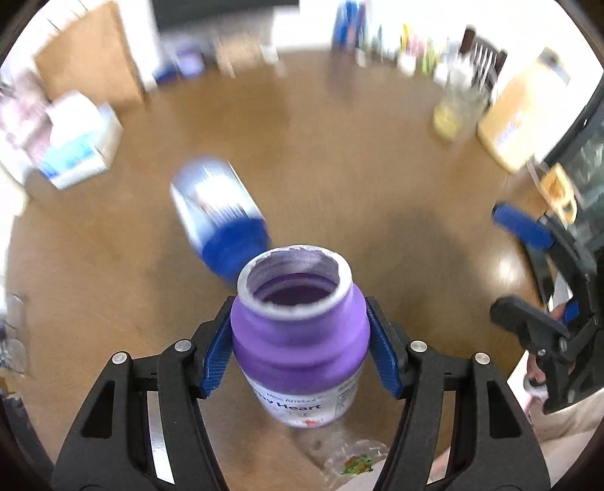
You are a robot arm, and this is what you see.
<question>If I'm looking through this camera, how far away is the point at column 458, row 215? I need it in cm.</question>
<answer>About 27.9 centimetres.</answer>
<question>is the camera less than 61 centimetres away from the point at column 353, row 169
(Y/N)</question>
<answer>Y.</answer>
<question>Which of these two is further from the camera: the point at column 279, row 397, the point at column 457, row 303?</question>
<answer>Looks like the point at column 457, row 303.</answer>
